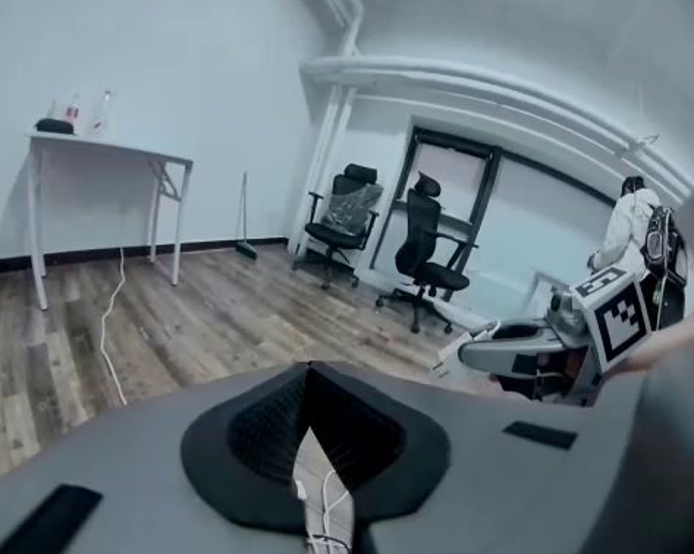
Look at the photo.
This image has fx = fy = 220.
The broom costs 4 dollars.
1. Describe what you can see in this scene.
A room with white walls and a wood-look floor has a table with bottles on the left and two black office chairs near the far wall. On the right, a person stands facing away near a hand-held device with a black and white square marker. White pipes run along the upper wall, and part of a grey gripper fills the bottom of the view.
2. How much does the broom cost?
4 dollars
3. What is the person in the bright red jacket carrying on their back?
The jacket is white, not red, and the person is wearing a dark backpack.
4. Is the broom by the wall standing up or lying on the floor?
Standing up
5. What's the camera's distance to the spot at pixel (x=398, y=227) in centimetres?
256 cm
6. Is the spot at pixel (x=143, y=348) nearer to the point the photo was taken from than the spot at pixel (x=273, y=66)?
yes
